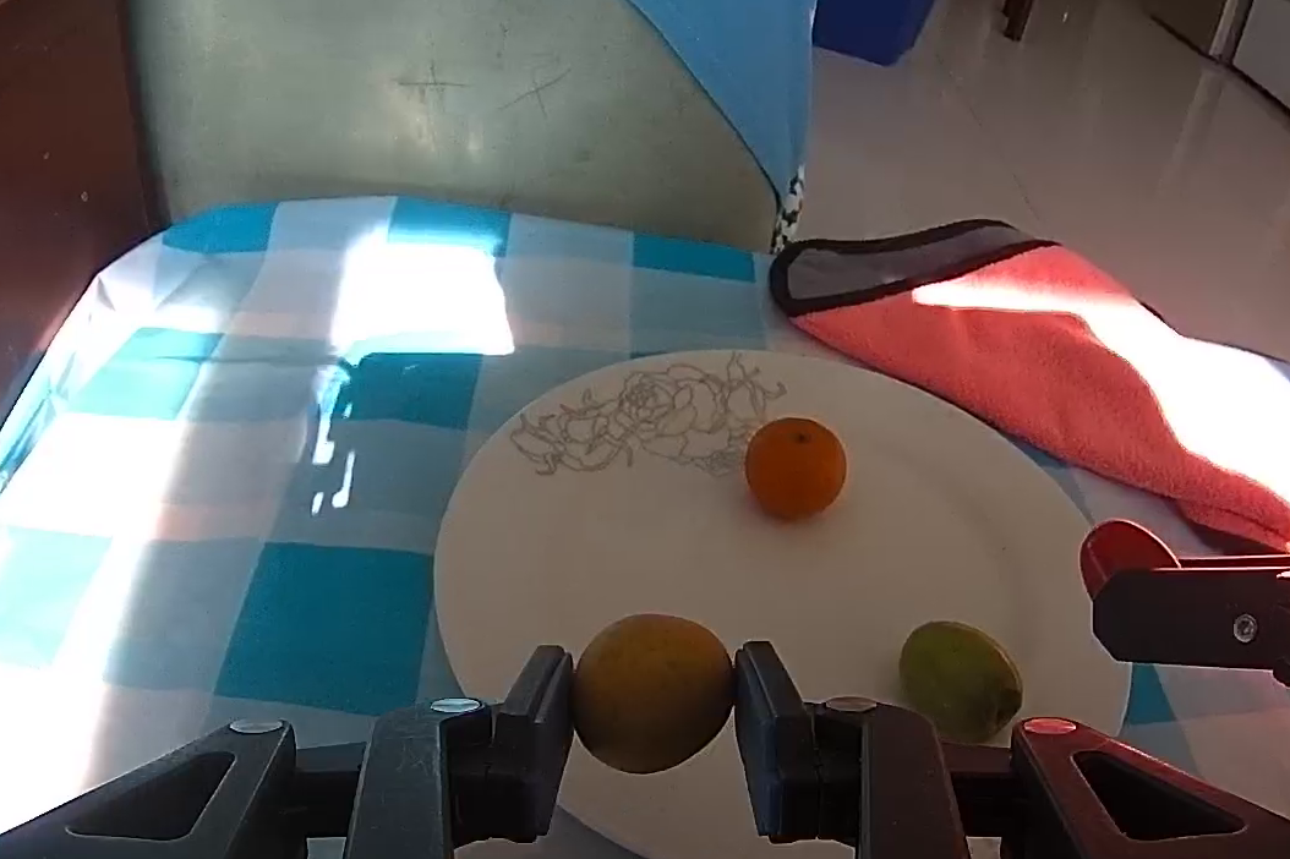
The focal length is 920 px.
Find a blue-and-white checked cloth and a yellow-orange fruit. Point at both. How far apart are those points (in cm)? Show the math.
Blue-and-white checked cloth: at (196, 483), depth ~ 27.6 cm
Yellow-orange fruit: at (651, 694), depth ~ 13.4 cm
Offset across the image ~ 15.5 cm
Depth offset = 27.6 - 13.4 = 14.2 cm
Straight-line distance = sqrt(offset across the image**2 + depth offset**2) = sqrt(15.5**2 + 14.2**2) = 21.0 cm
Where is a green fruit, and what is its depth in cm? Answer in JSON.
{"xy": [961, 679], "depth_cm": 21.6}
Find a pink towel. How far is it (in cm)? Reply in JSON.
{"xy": [1040, 361], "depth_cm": 35.1}
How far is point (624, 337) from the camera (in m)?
0.362
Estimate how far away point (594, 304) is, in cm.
37.5
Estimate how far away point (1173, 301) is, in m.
1.186
